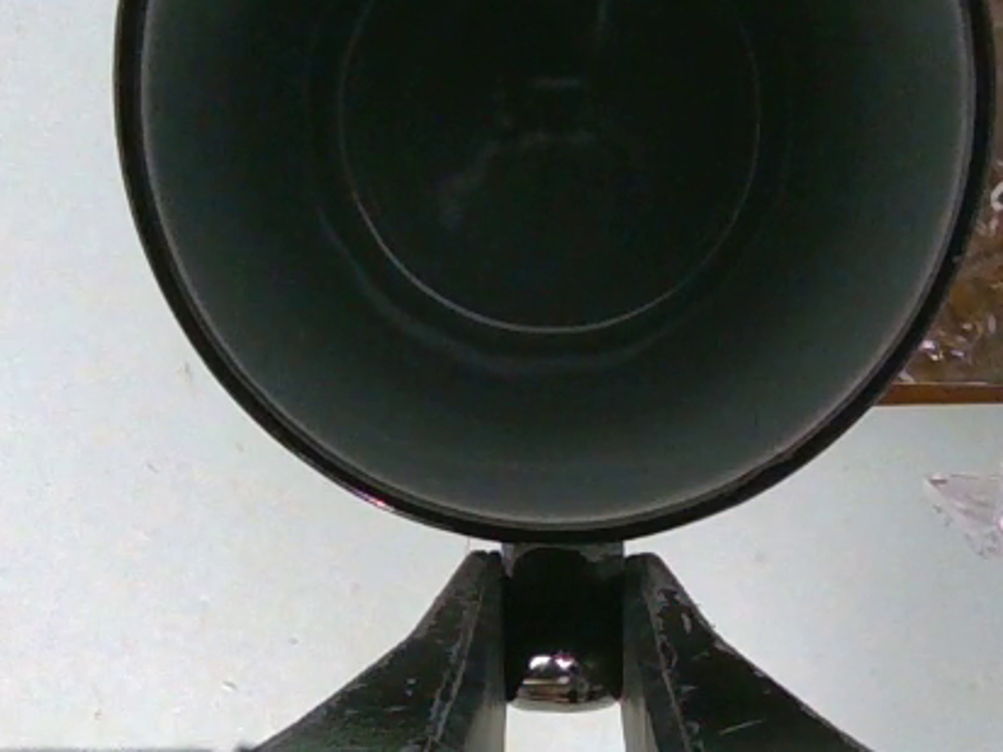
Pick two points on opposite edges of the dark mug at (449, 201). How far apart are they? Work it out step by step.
Actual size ≈ 8.7 cm
Edges: (132, 201), (975, 201)
Size in the image = 975 - 132 = 843 px
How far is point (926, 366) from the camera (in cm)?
20.1
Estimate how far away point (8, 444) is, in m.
0.230
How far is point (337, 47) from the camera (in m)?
0.170
